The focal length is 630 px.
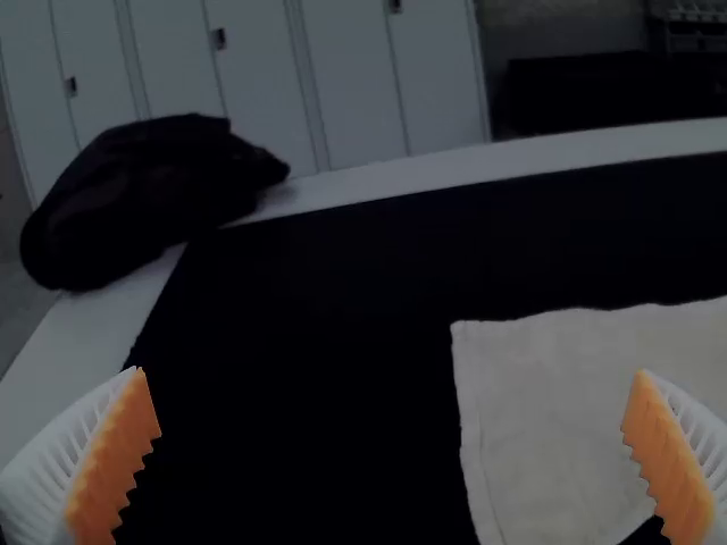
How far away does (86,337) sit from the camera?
2.199ft

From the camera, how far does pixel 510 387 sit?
0.451 m

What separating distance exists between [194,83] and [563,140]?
9.334ft

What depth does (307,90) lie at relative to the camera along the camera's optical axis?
341.6cm

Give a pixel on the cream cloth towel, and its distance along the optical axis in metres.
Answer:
(557,421), 0.404 metres

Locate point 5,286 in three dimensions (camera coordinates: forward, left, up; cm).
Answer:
(329.3, 253.7, -1.9)

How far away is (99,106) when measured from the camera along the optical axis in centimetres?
332.1

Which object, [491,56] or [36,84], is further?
[491,56]

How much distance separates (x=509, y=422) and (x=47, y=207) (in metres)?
0.773

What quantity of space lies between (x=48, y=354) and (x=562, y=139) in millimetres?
923

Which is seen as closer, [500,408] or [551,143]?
[500,408]

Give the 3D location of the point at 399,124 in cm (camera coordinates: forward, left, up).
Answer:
(354.6, -1.6, 92.5)

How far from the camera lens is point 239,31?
321.2 cm

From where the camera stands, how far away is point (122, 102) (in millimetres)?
3332

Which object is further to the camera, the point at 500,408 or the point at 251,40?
the point at 251,40

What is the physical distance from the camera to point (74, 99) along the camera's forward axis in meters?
3.279

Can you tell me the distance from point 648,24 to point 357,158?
7.638ft

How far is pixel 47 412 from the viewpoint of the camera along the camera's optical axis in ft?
1.729
